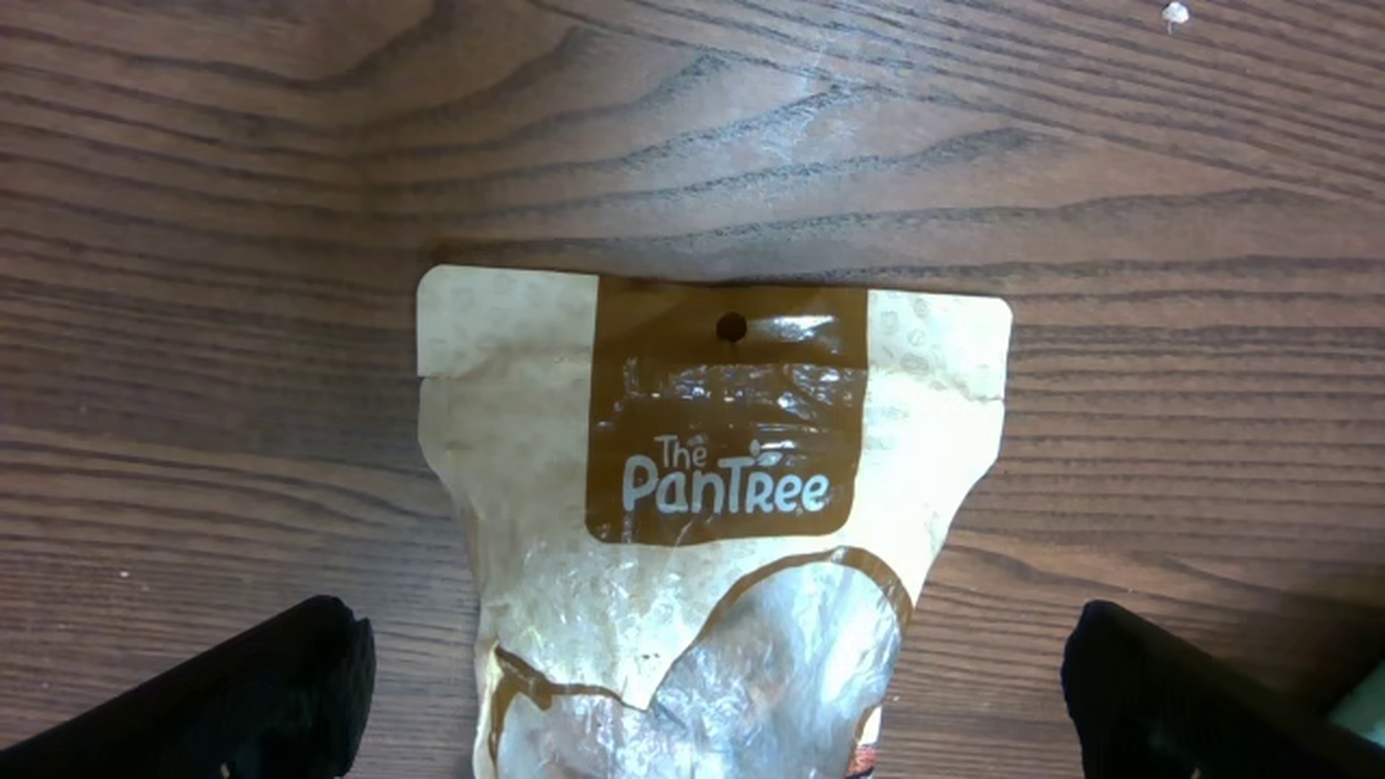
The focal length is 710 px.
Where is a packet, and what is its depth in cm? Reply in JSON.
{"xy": [708, 446], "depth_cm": 17.3}
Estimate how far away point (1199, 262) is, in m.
0.202
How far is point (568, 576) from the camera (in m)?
0.177
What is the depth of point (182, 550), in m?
0.198
